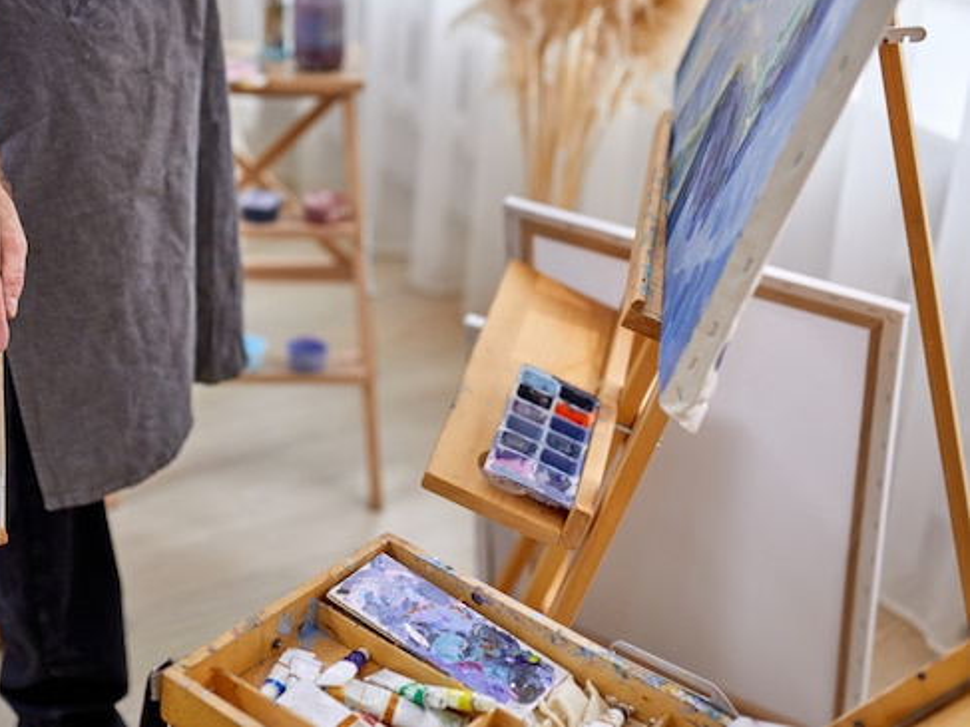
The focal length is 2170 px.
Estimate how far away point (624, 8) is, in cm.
331.1
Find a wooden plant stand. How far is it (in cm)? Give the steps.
Location: (325, 236)
Opposite edges: (289, 64), (373, 506)
Apparent span = √((373 − 289)² + (506 − 64)²) = 450 px
True span ≈ 77.8 cm
Depth = focal length × true span ÷ apparent span = 2170 × 77.8 ÷ 450 = 375.2 cm
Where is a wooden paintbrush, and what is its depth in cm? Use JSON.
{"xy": [0, 451], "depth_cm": 228.7}
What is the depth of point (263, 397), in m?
4.287
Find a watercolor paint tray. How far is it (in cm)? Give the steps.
Location: (447, 634)
Opposite edges: (349, 576), (548, 692)
Apparent span = √((548 − 349)² + (692 − 576)²) = 230 px
True span ≈ 23.9 cm
Depth = focal length × true span ÷ apparent span = 2170 × 23.9 ÷ 230 = 225.5 cm
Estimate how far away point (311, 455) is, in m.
4.040
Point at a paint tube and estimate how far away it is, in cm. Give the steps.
Location: (433, 694)
Opposite edges: (367, 678), (496, 706)
Apparent span = √((496 − 367)² + (706 − 678)²) = 132 px
True span ≈ 13.2 cm
Depth = focal length × true span ÷ apparent span = 2170 × 13.2 ÷ 132 = 217.0 cm
